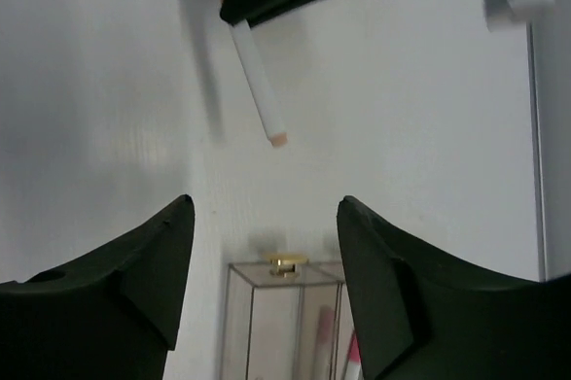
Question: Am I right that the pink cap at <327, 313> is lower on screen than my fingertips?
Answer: yes

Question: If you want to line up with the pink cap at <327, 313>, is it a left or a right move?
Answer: right

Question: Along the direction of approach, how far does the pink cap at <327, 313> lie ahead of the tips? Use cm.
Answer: 4.7

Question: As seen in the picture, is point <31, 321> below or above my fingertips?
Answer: below

